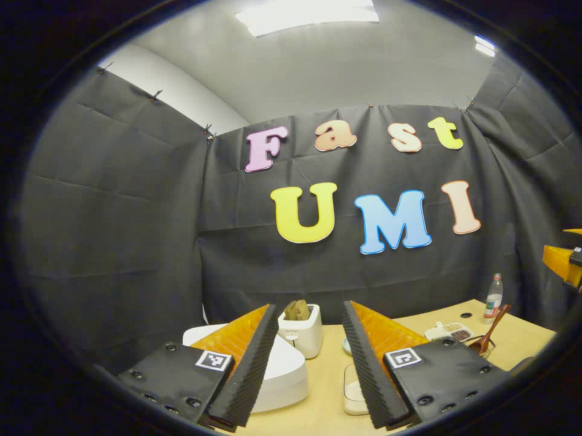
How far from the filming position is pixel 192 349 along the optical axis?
0.065 meters

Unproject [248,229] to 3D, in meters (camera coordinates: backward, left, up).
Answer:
(-1.069, 0.238, -0.075)

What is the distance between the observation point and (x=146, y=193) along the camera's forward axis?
2.793 feet

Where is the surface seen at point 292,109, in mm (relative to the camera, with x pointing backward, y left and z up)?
(-2820, 9, 2102)

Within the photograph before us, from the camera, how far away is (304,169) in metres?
1.043

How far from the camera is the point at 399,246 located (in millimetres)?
772

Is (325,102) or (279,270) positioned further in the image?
(325,102)

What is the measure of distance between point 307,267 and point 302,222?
0.260 meters

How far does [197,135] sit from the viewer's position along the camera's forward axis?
1.333 m

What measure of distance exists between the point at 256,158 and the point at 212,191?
399mm

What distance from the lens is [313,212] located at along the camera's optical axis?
3.184ft

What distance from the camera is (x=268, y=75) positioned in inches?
82.19

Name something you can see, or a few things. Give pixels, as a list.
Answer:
- closed rice cooker [280, 372]

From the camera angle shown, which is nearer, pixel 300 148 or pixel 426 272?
pixel 426 272

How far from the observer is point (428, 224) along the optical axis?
28.79 inches

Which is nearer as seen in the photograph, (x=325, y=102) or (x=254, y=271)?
(x=254, y=271)

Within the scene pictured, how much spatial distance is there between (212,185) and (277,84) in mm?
2274

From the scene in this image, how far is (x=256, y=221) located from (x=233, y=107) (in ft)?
9.916
